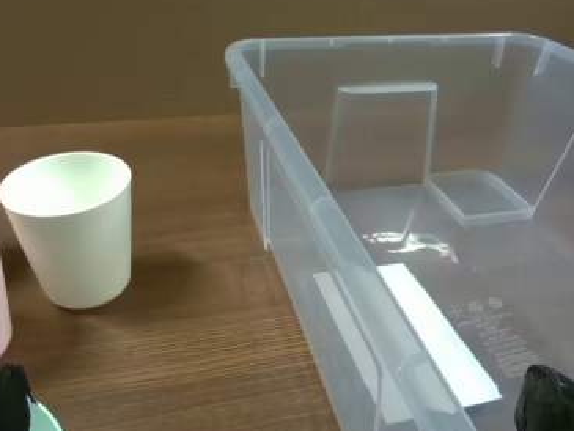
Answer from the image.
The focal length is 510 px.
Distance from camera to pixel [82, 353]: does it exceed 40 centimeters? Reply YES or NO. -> NO
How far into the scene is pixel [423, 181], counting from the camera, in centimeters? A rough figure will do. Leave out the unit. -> 48
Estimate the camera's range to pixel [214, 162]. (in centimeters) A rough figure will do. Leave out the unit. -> 50
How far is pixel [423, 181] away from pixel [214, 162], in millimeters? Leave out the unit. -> 202
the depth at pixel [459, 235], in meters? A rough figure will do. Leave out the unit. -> 0.42
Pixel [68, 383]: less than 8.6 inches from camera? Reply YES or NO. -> NO
